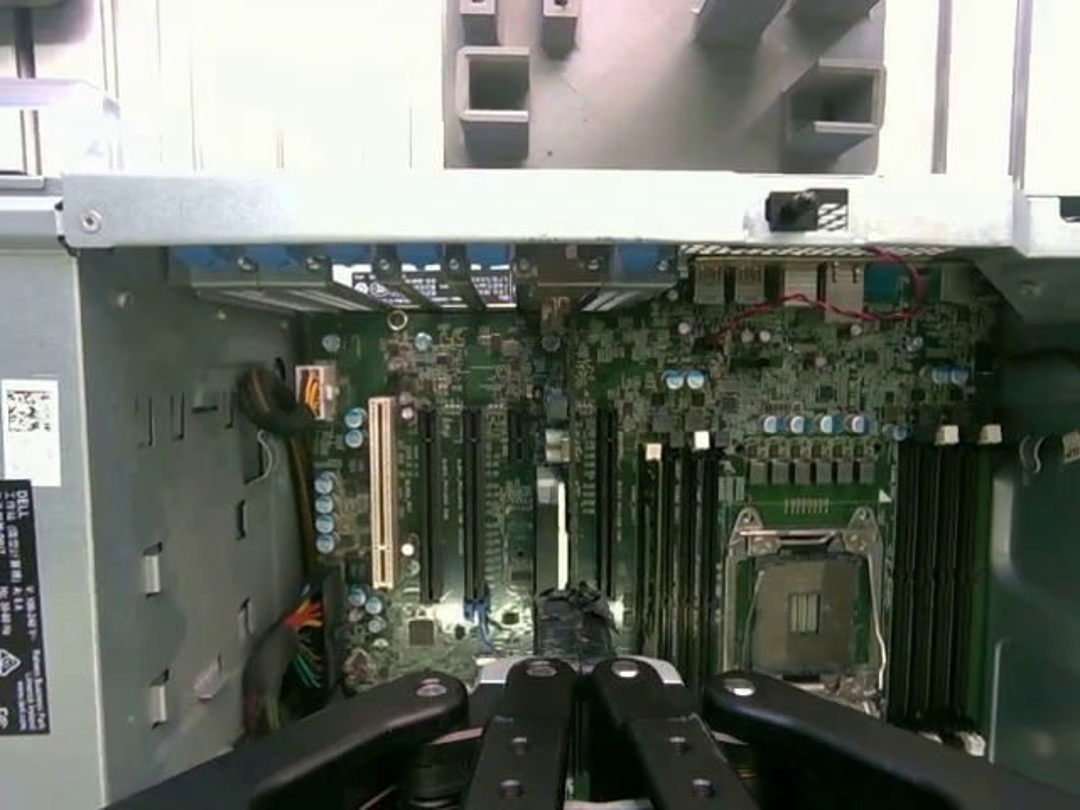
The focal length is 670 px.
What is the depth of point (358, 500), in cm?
30.7
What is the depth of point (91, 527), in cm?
16.4
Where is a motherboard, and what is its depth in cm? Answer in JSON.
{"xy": [726, 456], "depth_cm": 31.1}
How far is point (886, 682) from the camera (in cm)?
31.9
